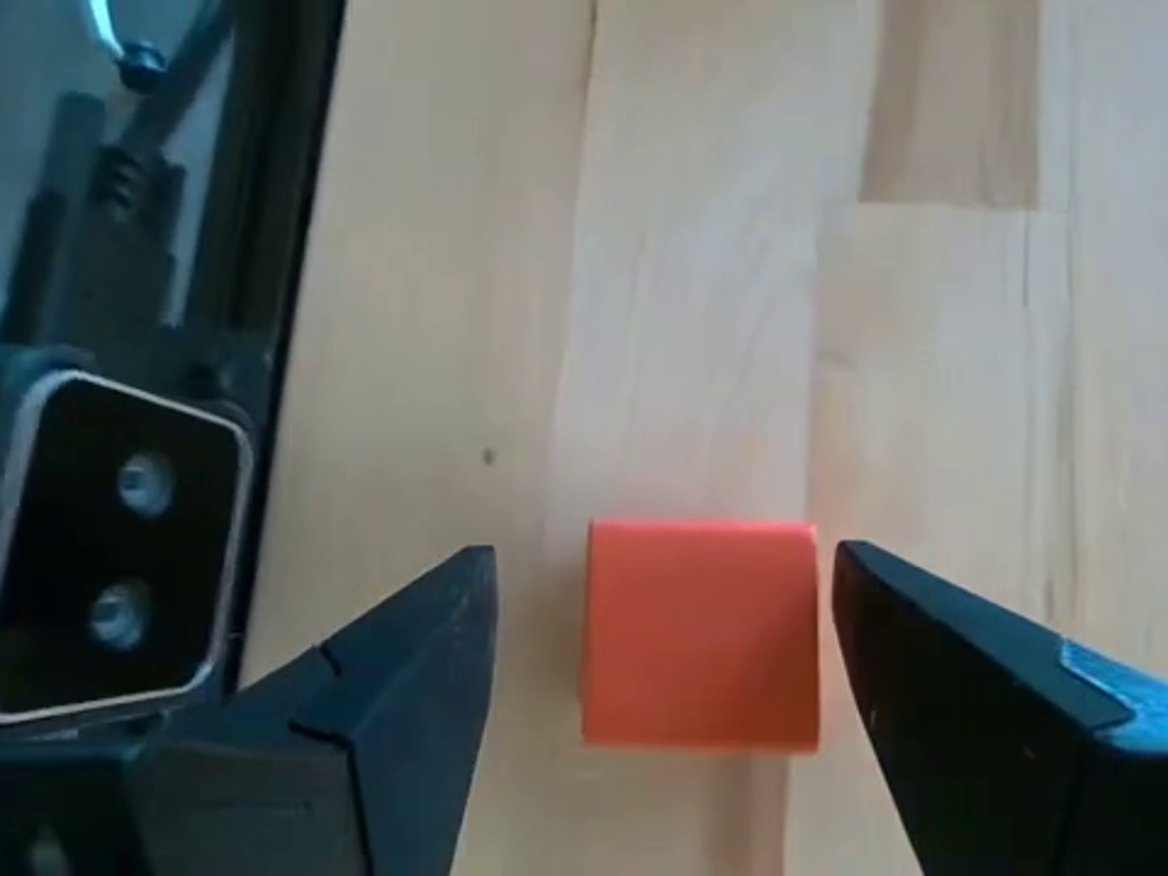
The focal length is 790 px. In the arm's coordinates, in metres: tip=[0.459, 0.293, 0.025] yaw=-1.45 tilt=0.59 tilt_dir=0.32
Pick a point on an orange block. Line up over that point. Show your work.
Orange block: pixel (699, 624)
Where the gripper would land: (676, 574)
Error right in the image ≈ 0.003 m
Error up in the image ≈ -0.006 m
Image right, in the arm's axes = (cos(yaw), sin(yaw)) = (cos(-1.45), sin(-1.45)) = (0.121, -0.993)
Image up, in the arm's axes = (-sin(yaw), cos(yaw)) = (0.993, 0.121)
Move = error right * image right + error up * image up = 0.003 * (0.121, -0.993) + (-0.006) * (0.993, 0.121) = (-0.006, -0.004) m
Target = tip + move = (0.459, 0.293) + (-0.006, -0.004) = (0.453, 0.289) m
Distance to move = sqrt((-0.006)^2 + (-0.004)^2) = 0.007 m
Already lined up (within 0.02 m)? 0.007 < 0.02, so yes
